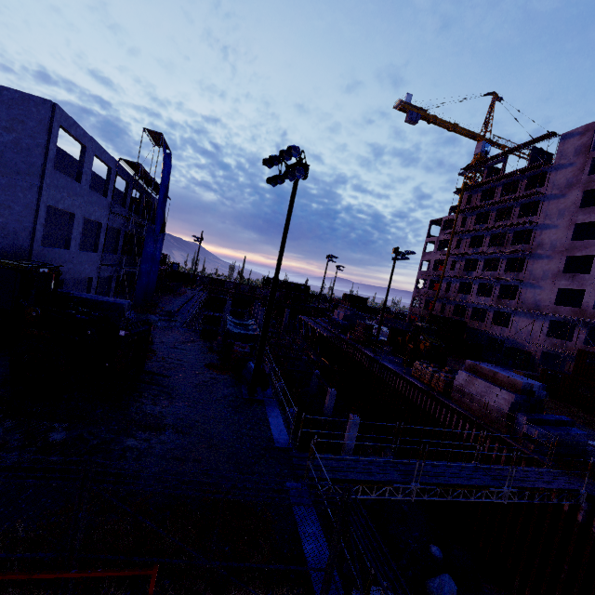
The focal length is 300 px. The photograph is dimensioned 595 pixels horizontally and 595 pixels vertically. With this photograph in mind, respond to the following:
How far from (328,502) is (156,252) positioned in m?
27.9

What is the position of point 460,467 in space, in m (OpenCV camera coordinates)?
(6.45, 6.71, 11.76)

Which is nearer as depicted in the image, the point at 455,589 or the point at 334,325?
the point at 455,589

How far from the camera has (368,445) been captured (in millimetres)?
24000

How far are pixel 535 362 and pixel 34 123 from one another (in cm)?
5127

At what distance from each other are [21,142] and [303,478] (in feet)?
62.1

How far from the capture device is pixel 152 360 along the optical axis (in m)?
16.4

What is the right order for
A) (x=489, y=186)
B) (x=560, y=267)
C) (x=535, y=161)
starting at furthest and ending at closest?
(x=489, y=186), (x=535, y=161), (x=560, y=267)

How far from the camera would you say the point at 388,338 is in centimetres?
3509

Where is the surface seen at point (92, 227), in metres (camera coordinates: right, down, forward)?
(-20.05, -6.86, 29.09)

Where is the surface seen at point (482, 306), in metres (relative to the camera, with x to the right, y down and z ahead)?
(27.76, 1.33, 44.75)

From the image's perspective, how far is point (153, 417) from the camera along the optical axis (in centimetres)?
1066

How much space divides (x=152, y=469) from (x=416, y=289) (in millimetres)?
63143

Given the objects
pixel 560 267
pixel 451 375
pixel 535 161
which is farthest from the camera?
pixel 535 161

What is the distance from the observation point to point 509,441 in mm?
15547

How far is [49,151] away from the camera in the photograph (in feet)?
47.4

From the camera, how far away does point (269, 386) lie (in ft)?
51.4

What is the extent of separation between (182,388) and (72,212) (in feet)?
41.7

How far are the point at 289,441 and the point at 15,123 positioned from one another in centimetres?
1875

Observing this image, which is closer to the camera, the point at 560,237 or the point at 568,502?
the point at 568,502

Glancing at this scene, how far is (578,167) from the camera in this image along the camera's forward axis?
3709cm

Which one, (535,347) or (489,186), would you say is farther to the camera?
(489,186)

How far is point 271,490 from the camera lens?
833 cm
